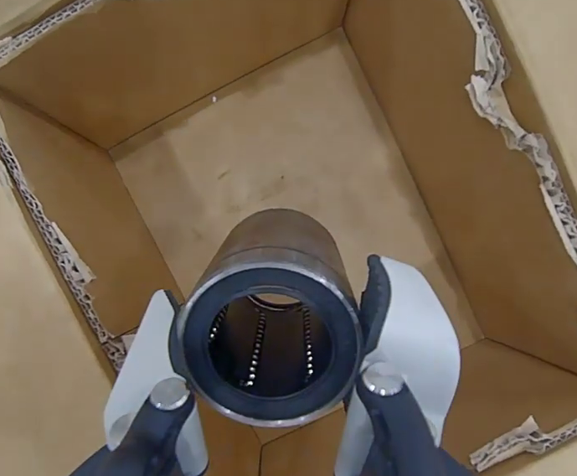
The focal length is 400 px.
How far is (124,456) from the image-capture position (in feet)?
0.234

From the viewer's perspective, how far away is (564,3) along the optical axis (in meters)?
0.182

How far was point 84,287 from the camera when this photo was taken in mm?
190

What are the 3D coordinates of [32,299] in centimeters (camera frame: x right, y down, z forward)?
(-12.0, 2.8, 18.0)

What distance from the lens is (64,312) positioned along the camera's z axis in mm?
180

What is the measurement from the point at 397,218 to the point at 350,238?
1.69 inches

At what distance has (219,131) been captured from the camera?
33.9cm

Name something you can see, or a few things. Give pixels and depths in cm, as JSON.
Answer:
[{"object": "metal cylinder", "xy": [275, 239], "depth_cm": 11.4}, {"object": "cardboard box", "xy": [517, 51], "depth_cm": 18.4}]

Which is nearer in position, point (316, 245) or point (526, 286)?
point (316, 245)

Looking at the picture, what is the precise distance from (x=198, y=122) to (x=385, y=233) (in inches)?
7.05

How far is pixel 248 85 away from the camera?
341 mm

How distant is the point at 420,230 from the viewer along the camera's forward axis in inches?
13.32

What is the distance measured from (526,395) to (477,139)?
15.5 cm

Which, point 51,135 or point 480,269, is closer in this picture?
point 51,135

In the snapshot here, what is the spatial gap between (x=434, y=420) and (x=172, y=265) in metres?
0.281

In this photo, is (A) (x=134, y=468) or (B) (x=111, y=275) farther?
(B) (x=111, y=275)

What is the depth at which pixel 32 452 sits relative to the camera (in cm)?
17.6

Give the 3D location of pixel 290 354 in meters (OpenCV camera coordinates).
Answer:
(0.000, 0.035, 0.115)
